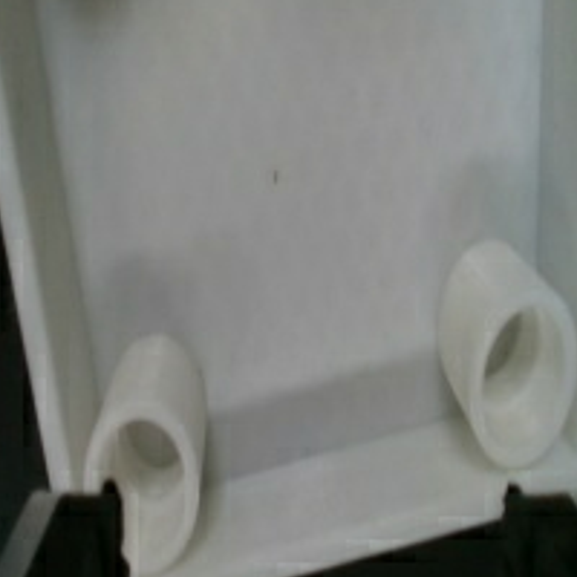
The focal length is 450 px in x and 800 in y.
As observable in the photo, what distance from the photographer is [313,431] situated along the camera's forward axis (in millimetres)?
163

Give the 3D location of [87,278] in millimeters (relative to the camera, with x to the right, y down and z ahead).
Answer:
(-65, -2, 146)

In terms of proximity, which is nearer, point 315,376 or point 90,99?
point 90,99

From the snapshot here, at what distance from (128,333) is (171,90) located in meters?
0.047

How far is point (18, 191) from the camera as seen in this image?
0.114 m

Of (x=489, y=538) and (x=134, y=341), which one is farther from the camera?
(x=489, y=538)

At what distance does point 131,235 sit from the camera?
0.478 feet

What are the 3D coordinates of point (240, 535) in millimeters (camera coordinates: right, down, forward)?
(-15, 44, 145)

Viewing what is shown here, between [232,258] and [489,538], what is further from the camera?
[489,538]

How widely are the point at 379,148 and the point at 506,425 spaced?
65mm

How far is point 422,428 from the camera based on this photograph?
0.541 feet

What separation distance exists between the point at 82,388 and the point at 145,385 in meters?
0.022

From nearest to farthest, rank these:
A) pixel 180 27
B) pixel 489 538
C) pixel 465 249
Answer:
1. pixel 180 27
2. pixel 465 249
3. pixel 489 538

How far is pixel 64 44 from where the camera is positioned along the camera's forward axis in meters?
0.134

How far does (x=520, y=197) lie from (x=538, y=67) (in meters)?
0.024

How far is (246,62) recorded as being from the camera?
0.140 meters

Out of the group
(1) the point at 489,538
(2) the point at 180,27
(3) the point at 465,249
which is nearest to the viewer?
(2) the point at 180,27

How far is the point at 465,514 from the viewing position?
0.465 feet

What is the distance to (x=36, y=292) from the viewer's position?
11.9cm

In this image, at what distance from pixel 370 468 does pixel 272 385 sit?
3.7 cm

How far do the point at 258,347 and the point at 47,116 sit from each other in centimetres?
7.6

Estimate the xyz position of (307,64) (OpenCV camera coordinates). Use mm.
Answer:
(6, -39, 142)

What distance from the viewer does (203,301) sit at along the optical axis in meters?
0.152
